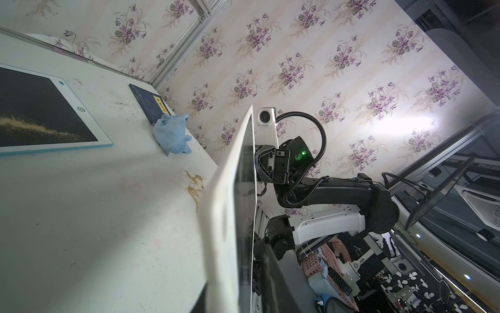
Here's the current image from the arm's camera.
In this image, the white tablet at (45, 120) sits on the gripper's left.
